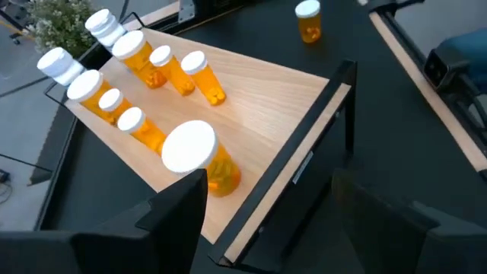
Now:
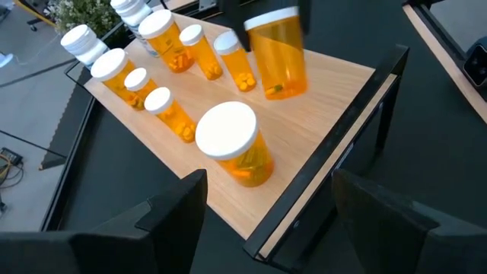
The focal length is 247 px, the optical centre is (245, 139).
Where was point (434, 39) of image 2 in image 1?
[397, 45]
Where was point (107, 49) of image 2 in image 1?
[84, 69]
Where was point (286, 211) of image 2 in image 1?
[246, 218]
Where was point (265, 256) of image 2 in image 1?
[232, 260]
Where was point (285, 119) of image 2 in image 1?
[252, 131]
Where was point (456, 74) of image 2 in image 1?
[418, 78]
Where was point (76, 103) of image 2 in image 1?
[63, 116]
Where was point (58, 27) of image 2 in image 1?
[39, 45]
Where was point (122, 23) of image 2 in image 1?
[98, 42]
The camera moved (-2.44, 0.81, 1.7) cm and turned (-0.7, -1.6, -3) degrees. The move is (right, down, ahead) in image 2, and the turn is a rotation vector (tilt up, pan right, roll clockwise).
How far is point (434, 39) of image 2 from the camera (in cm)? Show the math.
Same point in image 1: (397, 45)
Lens distortion: small
Corrected for the turn = (397, 45) rotated by (0.7, 1.6, 3) degrees = (412, 48)
Parallax in x = 412 - 434 = -22 px
Pixels from centre = 412 - 245 = 167 px
Depth = (focal length * move right - pixels from centre * move ahead) / parallax = (247 * (-2.44) - 167 * 1.7) / (-22) = (-602.68 - 283.9) / (-22) = -886.58 / (-22) = 40.3 cm
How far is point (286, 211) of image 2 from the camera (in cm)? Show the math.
Same point in image 1: (246, 218)
Lens distortion: small
Corrected for the turn = (246, 218) rotated by (0.7, 1.6, 3) degrees = (249, 215)
Parallax in x = 249 - 286 = -37 px
Pixels from centre = 249 - 245 = 4 px
Depth = (focal length * move right - pixels from centre * move ahead) / parallax = (247 * (-2.44) - 4 * 1.7) / (-37) = (-602.68 - 6.8) / (-37) = -609.48 / (-37) = 16.5 cm
